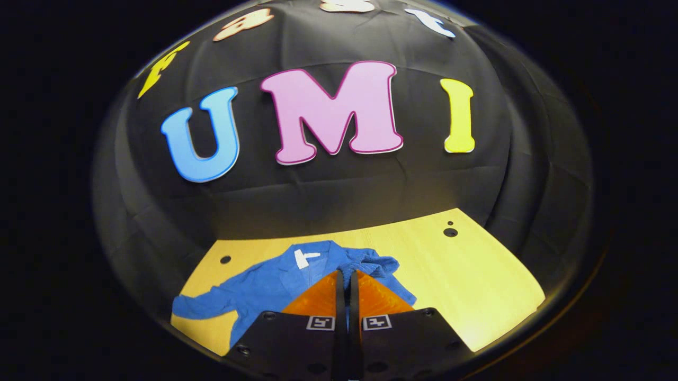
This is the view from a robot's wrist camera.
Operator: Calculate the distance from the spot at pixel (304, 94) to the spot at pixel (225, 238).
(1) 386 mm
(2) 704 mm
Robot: (2) 704 mm
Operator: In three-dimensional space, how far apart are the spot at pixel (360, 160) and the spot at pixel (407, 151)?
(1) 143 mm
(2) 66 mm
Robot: (1) 143 mm
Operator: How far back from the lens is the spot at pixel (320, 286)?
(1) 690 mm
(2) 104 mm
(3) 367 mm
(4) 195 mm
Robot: (2) 104 mm
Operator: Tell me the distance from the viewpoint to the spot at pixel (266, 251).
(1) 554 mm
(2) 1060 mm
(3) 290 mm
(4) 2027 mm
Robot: (1) 554 mm
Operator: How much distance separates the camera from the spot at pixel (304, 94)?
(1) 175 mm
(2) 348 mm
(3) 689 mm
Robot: (2) 348 mm
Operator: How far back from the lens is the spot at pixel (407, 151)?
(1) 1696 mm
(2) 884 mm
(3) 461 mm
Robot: (3) 461 mm
